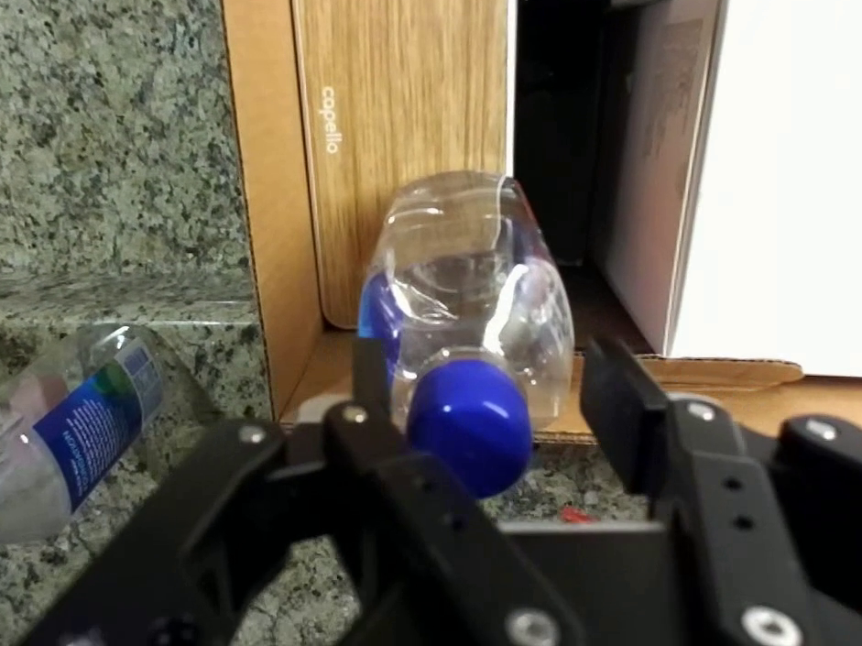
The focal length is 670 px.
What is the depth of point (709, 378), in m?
0.270
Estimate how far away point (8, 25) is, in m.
0.476
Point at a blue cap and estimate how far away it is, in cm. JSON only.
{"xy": [470, 424], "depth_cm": 15.6}
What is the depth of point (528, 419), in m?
0.162
